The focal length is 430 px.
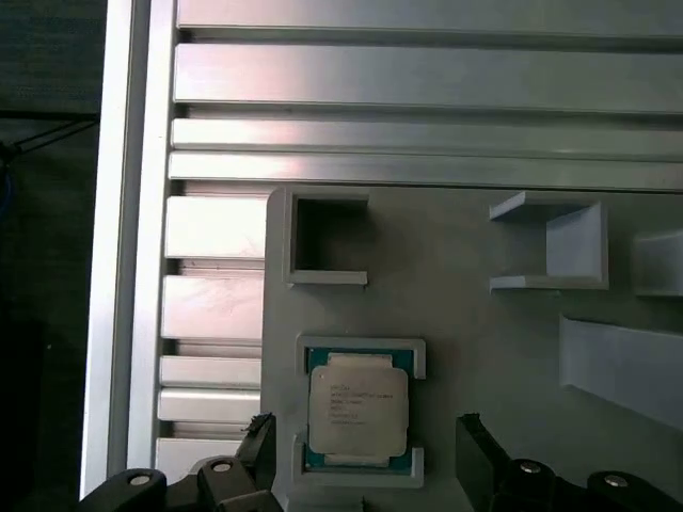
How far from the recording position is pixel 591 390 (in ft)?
0.583

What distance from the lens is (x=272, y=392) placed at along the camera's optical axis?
199mm

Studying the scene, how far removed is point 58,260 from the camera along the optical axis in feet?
3.452

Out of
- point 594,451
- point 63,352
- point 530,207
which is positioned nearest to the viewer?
point 530,207

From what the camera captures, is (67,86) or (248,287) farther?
(67,86)

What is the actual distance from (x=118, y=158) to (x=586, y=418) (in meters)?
0.261

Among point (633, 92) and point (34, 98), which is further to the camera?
point (34, 98)

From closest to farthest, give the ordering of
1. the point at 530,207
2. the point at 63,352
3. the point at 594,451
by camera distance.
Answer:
the point at 530,207
the point at 594,451
the point at 63,352

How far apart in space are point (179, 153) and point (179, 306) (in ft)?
0.255

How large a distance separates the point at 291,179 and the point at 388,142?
52mm

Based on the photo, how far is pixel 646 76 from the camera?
21.3 cm

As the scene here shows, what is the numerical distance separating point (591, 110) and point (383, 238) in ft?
0.409

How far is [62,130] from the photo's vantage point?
3.185ft

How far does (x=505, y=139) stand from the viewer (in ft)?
0.697

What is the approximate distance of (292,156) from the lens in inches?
8.39

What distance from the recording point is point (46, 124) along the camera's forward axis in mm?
984

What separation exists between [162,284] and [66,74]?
1.194m

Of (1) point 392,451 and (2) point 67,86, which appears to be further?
(2) point 67,86

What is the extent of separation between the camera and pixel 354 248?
203 mm

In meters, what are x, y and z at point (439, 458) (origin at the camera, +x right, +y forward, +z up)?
(0.047, 0.197, -0.092)

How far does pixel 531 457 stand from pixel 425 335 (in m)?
0.076

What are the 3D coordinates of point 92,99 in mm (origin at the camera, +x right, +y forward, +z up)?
(-642, 1089, 418)

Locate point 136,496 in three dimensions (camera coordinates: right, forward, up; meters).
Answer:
(-0.045, 0.092, -0.052)
